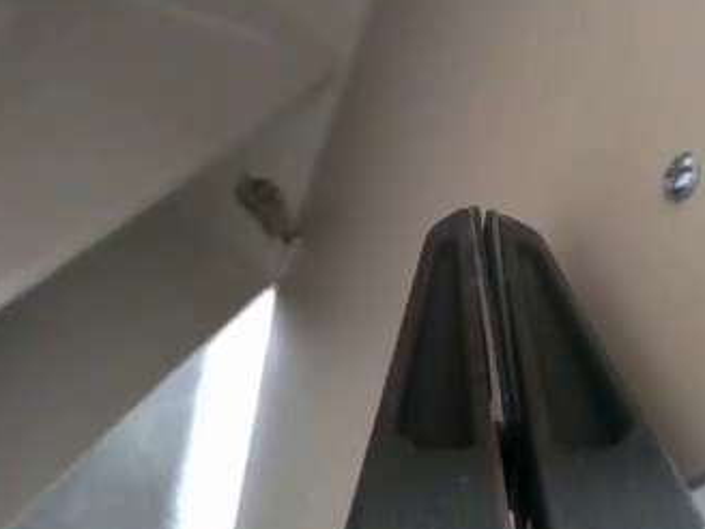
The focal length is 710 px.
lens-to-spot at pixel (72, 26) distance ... 43.9 centimetres
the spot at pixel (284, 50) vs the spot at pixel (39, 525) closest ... the spot at pixel (284, 50)
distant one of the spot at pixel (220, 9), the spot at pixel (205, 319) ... the spot at pixel (205, 319)
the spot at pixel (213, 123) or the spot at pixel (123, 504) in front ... the spot at pixel (213, 123)
